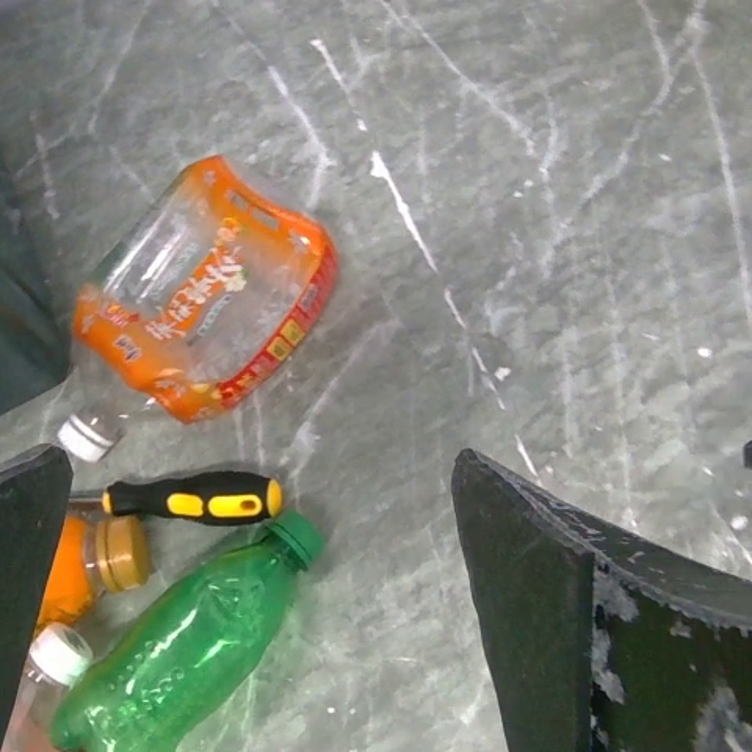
If you tore the picture into two strips with a vertical tear separating the yellow-and-black screwdriver at pixel <226, 497> from the orange bottle at pixel <101, 560>, which strip would the yellow-and-black screwdriver at pixel <226, 497> be on, the right or left strip? right
If the yellow-and-black screwdriver at pixel <226, 497> were slid straight toward the orange bottle at pixel <101, 560>, would it move right or left across the image? left
